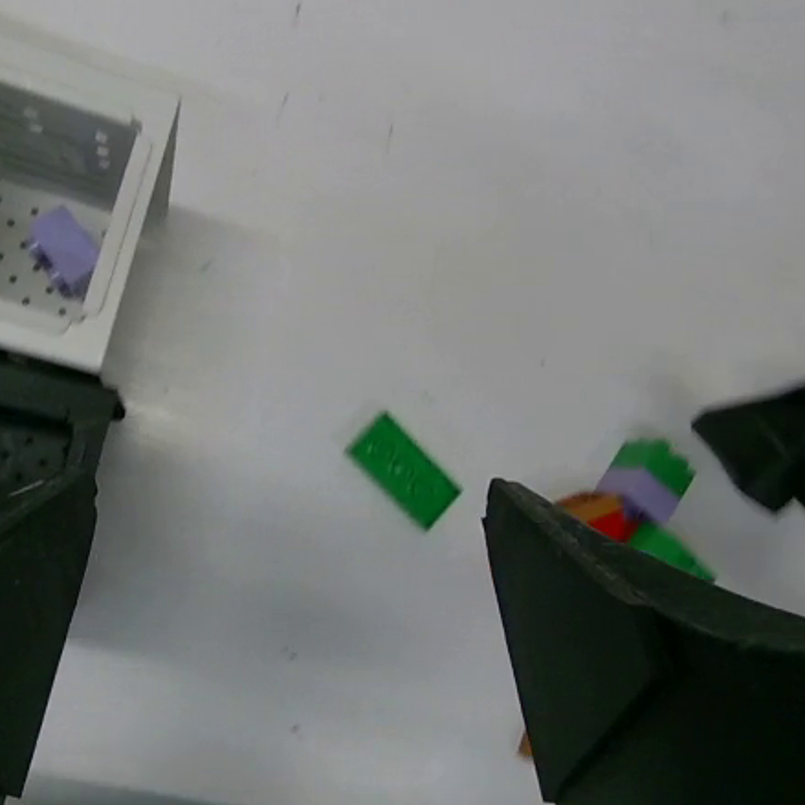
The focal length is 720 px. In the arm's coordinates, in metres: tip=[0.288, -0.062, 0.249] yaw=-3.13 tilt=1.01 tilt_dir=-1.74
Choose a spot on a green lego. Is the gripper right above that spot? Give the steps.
Green lego: pixel (655, 453)
Where the gripper would land: (184, 486)
Gap right in the picture ~ 0.264 m
Gap up in the picture ~ 0.020 m
Picture right, in the arm's axes = (cos(yaw), sin(yaw)) = (cos(-3.13), sin(-3.13)) = (-1.000, -0.012)
Picture up, in the arm's axes = (-sin(yaw), cos(yaw)) = (0.012, -1.000)
Move = gap right * picture right + gap up * picture up = 0.264 * (-1.000, -0.012) + 0.020 * (0.012, -1.000) = (-0.264, -0.023) m
Target = tip + move = (0.288, -0.062) + (-0.264, -0.023) = (0.024, -0.085) m
Distance to move = sqrt((-0.264)**2 + (-0.023)**2) = 0.265 m
Lined up (within 0.02 m)? 0.265 >= 0.02, so no
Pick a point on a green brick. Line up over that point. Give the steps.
Green brick: pixel (385, 453)
Where the gripper would land: (184, 486)
Gap right in the picture ~ 0.108 m
Gap up in the picture ~ 0.019 m
Picture right, in the arm's axes = (cos(yaw), sin(yaw)) = (cos(-3.13), sin(-3.13)) = (-1.000, -0.012)
Picture up, in the arm's axes = (-sin(yaw), cos(yaw)) = (0.012, -1.000)
Move = gap right * picture right + gap up * picture up = 0.108 * (-1.000, -0.012) + 0.019 * (0.012, -1.000) = (-0.108, -0.020) m
Target = tip + move = (0.288, -0.062) + (-0.108, -0.020) = (0.180, -0.082) m
Distance to move = sqrt((-0.108)**2 + (-0.020)**2) = 0.110 m
Lined up to begin with (within 0.02 m)? 0.110 >= 0.02, so no
